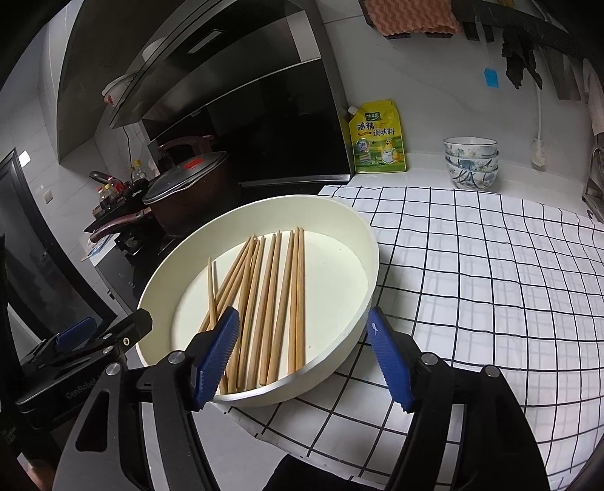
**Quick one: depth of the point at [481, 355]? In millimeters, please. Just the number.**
163

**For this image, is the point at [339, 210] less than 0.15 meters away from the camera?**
nope

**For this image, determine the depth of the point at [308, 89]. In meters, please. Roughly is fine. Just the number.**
0.41

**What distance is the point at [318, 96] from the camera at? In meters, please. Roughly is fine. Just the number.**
0.42

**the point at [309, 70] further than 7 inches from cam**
yep

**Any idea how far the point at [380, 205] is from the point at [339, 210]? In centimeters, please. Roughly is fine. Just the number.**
15

